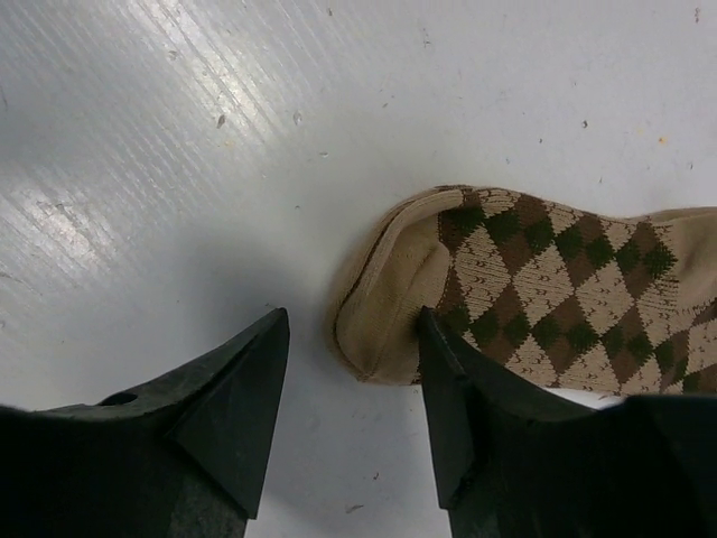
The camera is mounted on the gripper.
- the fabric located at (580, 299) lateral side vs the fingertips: right
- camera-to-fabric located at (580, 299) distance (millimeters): 181
